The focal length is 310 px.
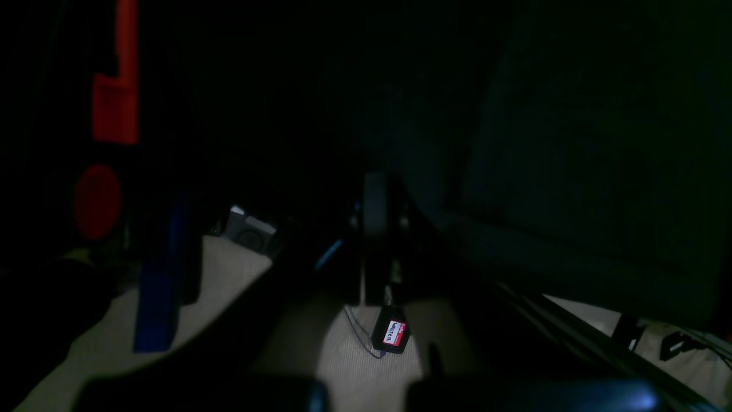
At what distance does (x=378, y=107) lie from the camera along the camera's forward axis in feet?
0.403

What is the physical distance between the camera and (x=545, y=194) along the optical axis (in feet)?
0.482

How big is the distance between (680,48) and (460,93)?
0.116m

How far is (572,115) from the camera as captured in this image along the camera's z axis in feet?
0.463

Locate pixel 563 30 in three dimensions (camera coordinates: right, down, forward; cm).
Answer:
(8.3, -7.7, 13.3)

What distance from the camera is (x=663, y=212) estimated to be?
0.530 feet

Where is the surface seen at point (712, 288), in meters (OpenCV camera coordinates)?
(0.200, 0.046, 0.179)

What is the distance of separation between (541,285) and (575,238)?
0.029 meters

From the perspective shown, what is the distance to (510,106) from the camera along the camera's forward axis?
5.30 inches

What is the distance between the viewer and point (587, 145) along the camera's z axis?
14.6 centimetres

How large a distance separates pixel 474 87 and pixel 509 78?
0.67 inches

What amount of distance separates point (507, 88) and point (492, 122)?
0.015 metres

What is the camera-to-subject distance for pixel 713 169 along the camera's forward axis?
0.162 meters

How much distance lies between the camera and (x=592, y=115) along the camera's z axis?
0.143 m

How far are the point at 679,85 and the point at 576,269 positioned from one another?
10.2 centimetres

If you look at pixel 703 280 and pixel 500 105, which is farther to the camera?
pixel 703 280

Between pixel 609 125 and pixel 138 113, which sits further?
pixel 609 125

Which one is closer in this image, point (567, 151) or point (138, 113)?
point (138, 113)

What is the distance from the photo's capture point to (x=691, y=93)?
150 millimetres

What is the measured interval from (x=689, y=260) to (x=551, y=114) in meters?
0.125

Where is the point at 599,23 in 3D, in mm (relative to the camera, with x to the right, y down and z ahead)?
(100, -82, 135)
